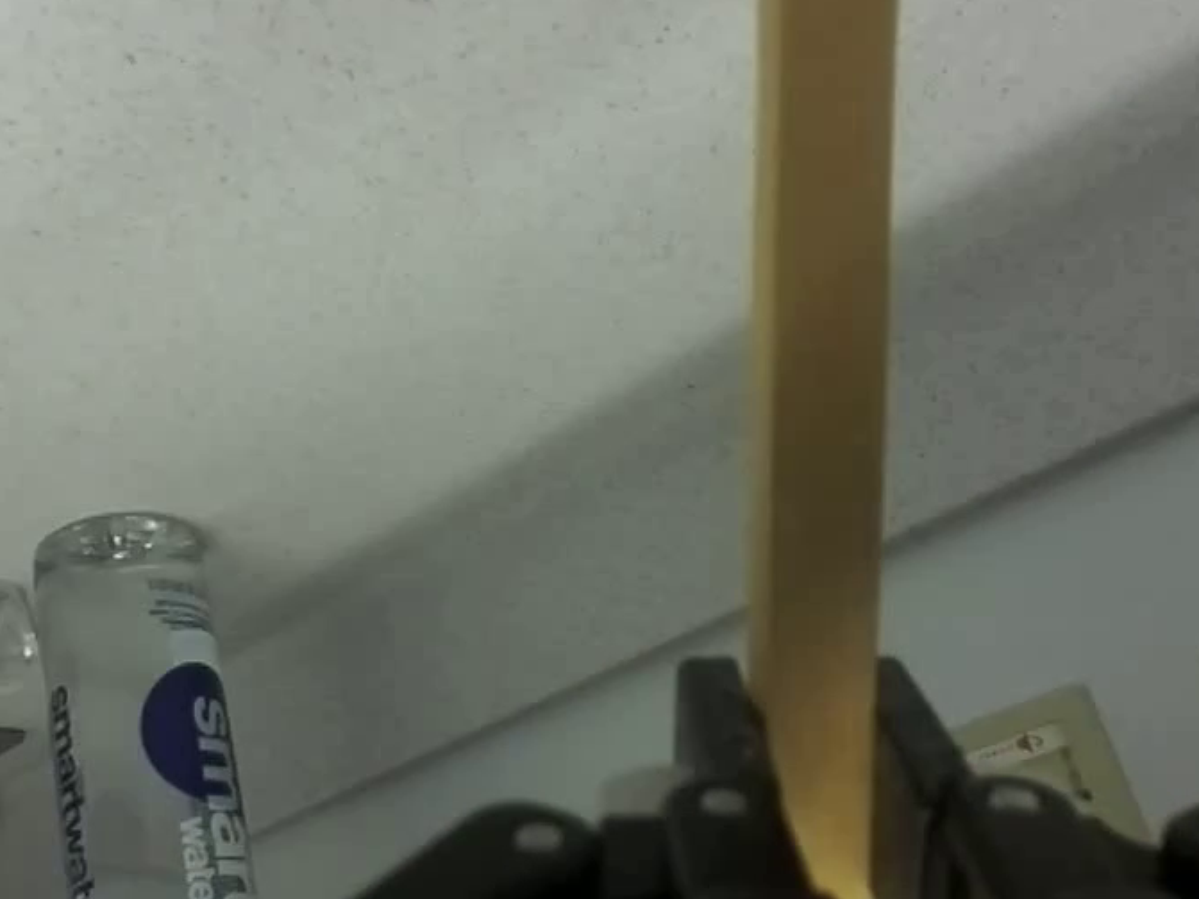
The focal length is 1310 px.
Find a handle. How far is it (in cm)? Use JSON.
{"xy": [824, 290], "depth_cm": 13.9}
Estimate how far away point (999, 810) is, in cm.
12.5
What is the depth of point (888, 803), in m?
0.144
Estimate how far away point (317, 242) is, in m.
0.444
